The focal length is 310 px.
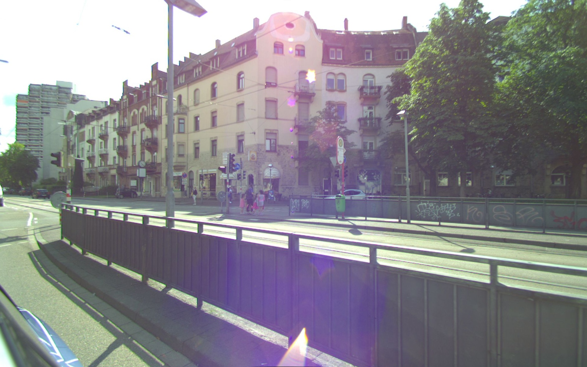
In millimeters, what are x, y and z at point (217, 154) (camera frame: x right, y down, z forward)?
(-8503, -3203, 36424)

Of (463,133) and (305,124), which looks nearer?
(463,133)

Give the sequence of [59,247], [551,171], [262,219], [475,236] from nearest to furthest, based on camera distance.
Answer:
[59,247]
[475,236]
[262,219]
[551,171]

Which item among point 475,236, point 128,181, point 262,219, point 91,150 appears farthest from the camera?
point 91,150

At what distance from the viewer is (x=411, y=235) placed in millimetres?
9205

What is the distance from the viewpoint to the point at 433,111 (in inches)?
732

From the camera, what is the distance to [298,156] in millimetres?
32555

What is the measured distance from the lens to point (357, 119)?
1351 inches

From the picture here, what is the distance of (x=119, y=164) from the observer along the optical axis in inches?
2219

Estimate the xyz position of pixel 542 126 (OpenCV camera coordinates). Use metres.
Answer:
(12.95, -2.78, 15.59)

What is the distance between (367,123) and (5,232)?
120ft

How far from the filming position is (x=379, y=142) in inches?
1175

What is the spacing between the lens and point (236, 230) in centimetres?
1057

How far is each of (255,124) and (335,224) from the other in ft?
74.2

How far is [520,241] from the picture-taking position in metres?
7.77

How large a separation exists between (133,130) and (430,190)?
4745cm

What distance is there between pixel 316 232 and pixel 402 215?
377 centimetres

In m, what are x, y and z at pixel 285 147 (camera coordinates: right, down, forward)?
(-0.38, -3.67, 32.96)

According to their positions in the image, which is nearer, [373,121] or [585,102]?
[585,102]

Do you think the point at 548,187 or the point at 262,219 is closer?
the point at 262,219

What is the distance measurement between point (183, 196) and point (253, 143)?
51.8 feet

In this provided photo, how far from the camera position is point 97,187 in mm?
64146

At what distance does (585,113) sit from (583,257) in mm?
16680
